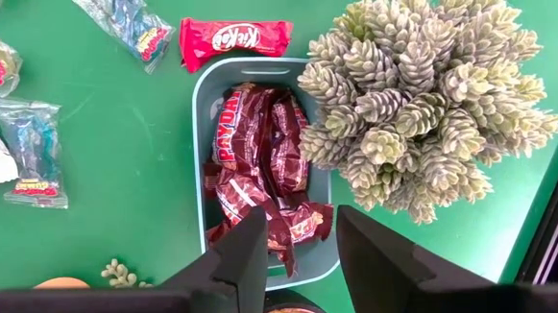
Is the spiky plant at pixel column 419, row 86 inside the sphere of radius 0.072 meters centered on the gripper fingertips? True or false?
False.
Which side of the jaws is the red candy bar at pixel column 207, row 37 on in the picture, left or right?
Left.
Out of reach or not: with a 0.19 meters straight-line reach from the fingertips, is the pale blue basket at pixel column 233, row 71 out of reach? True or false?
False.
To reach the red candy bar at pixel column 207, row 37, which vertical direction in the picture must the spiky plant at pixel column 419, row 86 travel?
Up.
